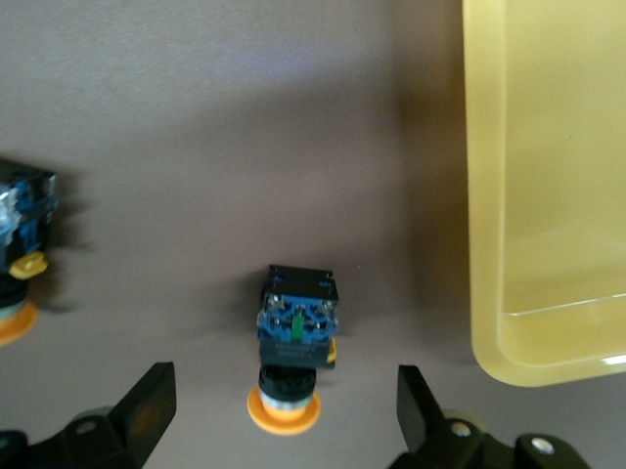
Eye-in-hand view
Q: how far are the fingertips from the yellow-capped button seen at (x=293, y=337) in cm? Tell me briefly.
Measured from the fingertips, the yellow-capped button seen at (x=293, y=337) is 1.5cm away.
